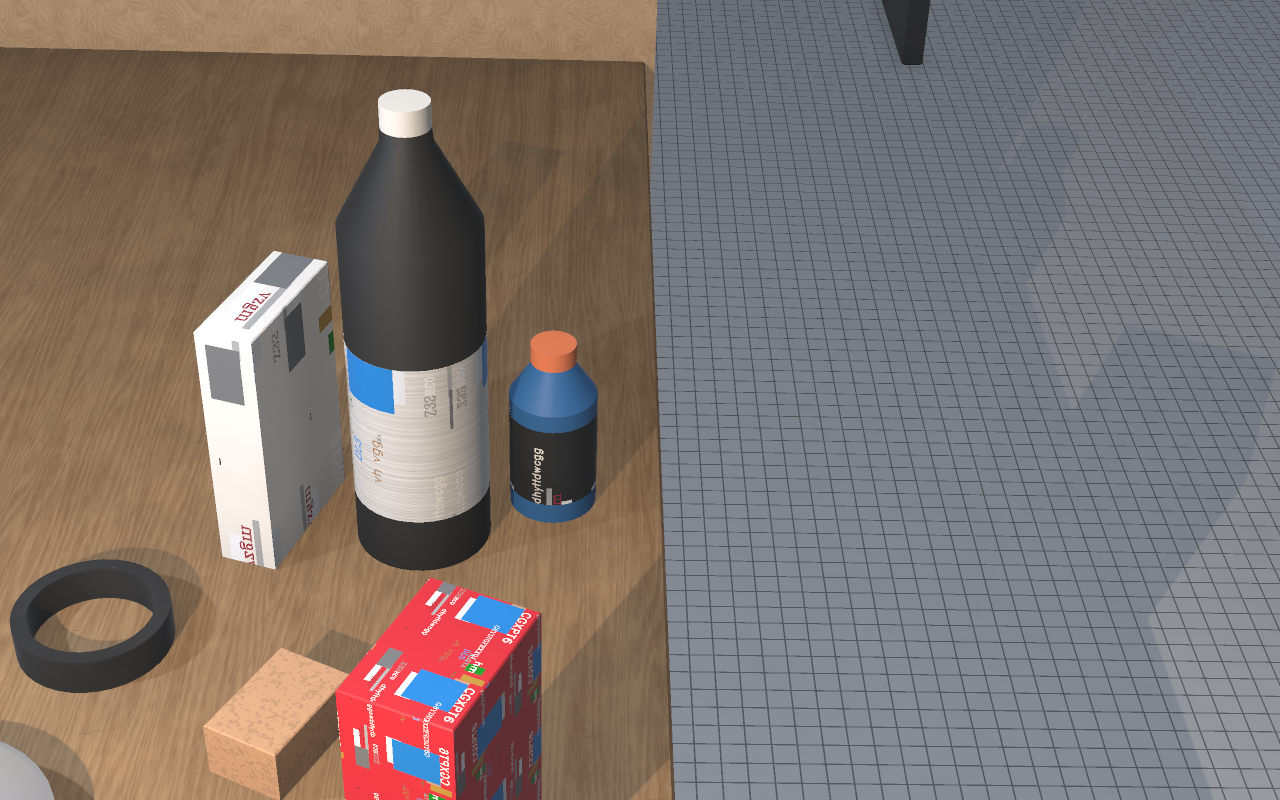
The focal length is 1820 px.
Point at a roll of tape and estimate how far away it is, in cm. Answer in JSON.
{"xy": [101, 662], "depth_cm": 106.3}
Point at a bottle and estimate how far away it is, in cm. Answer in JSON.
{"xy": [553, 433], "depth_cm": 117.6}
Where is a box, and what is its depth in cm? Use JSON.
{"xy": [271, 407], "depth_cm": 111.4}
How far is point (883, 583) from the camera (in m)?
2.137
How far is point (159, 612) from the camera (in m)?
1.098
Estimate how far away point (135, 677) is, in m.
1.083
